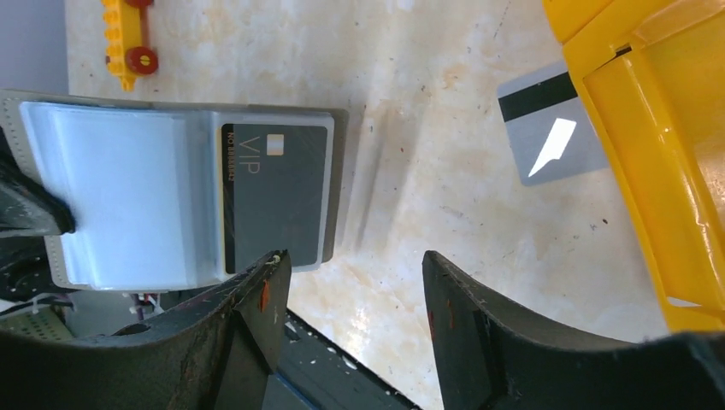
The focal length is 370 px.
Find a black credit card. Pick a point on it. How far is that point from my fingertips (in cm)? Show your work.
Where the fingertips would meet: pixel (352, 258), depth ≈ 14.9 cm
Black credit card: pixel (273, 153), depth ≈ 18.8 cm
Forward = object depth − fingertip depth = 18.8 − 14.9 = 3.9 cm
Right of the fingertips ≈ -4.2 cm
Down from the fingertips ≈ -4.8 cm
Straight-line distance = √(forward² + right² + down²) = √(3.9² + (-4.2)² + (-4.8)²) = 7.5 cm
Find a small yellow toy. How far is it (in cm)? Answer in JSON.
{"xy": [132, 59], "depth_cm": 36.4}
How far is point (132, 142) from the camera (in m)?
0.163
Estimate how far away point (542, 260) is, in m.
0.189
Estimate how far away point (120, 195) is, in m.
0.171
